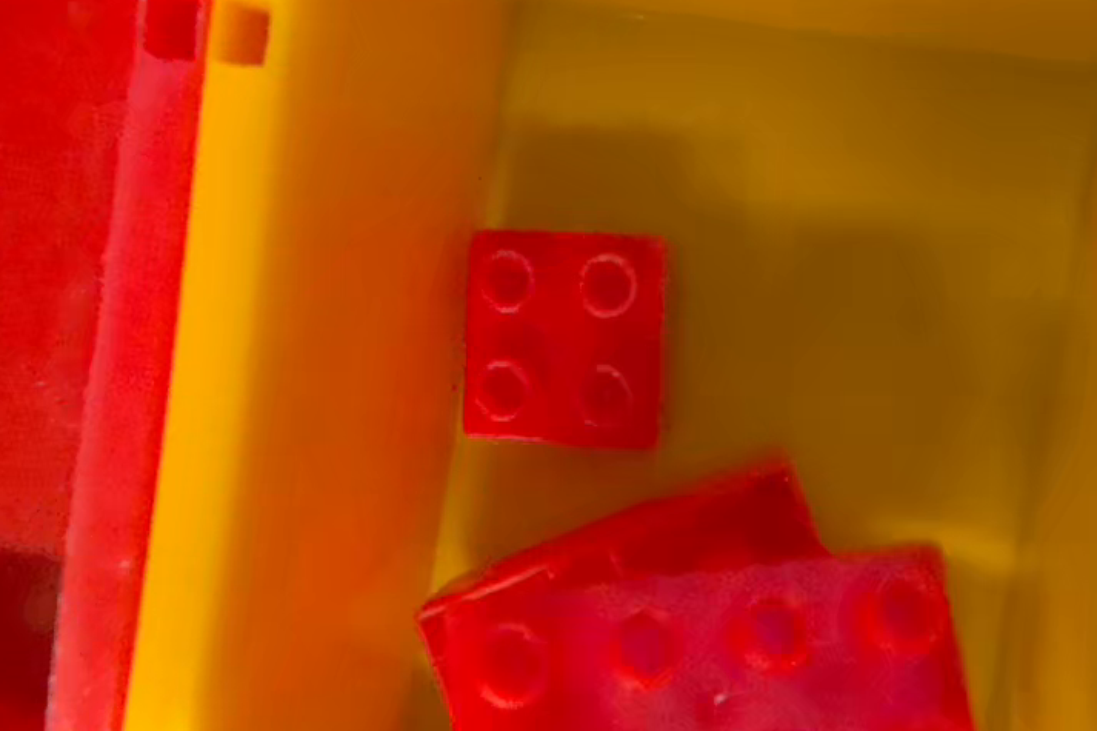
check: width of the small squarish red plastic brick at (563, 294) < 0.058m? yes
What depth would a depth sensor at the camera report for the small squarish red plastic brick at (563, 294)? Round it. Answer in a sentence. The z-distance from the camera to the small squarish red plastic brick at (563, 294) is 0.16m.
